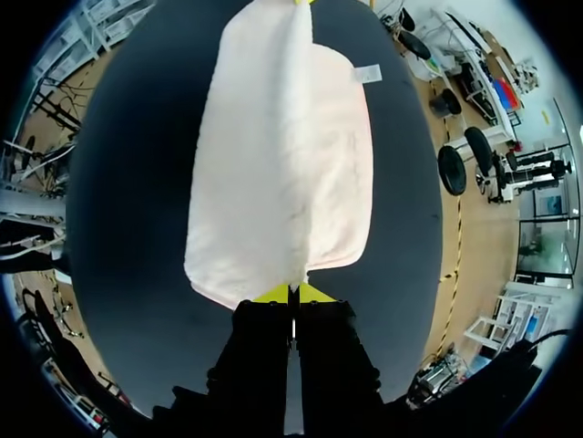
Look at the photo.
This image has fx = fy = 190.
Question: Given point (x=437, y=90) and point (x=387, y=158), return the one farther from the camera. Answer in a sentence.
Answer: Point (x=437, y=90) lies farther out.

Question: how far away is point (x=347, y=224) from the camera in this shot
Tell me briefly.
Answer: Close to 23 centimetres.

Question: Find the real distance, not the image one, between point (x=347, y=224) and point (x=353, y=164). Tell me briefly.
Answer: About 8 centimetres, straight-line.

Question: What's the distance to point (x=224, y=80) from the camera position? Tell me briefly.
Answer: Close to 21 centimetres.

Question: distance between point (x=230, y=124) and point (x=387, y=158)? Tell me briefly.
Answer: About 22 centimetres, straight-line.

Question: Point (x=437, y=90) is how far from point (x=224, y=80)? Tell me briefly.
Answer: About 245 centimetres, straight-line.

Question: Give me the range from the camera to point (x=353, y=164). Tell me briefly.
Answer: Somewhere near 24 centimetres.

